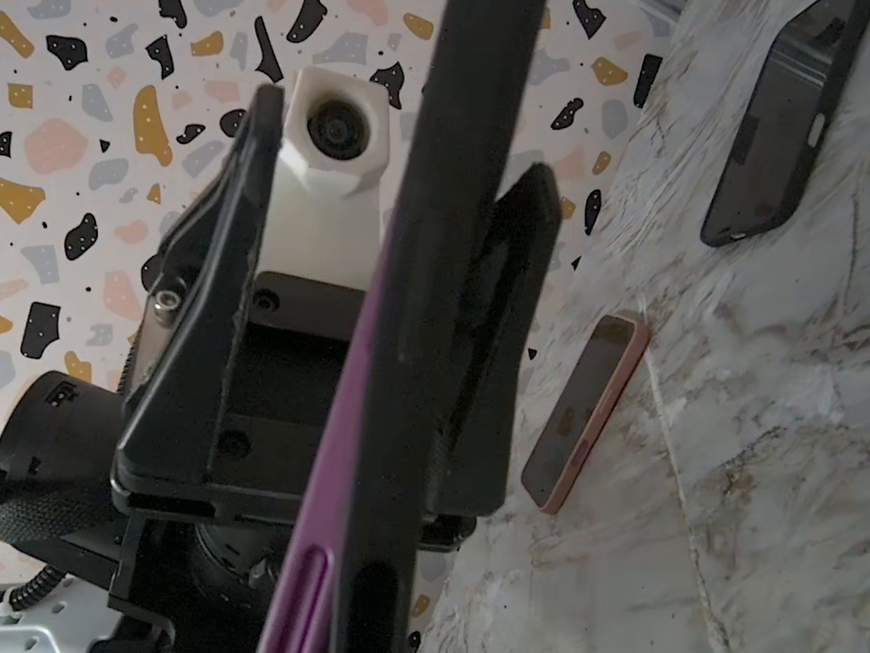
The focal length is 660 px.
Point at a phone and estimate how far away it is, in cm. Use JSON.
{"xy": [621, 336], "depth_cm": 48.4}
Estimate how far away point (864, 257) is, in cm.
31.2
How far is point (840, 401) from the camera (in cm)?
29.1
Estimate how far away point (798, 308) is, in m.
0.339
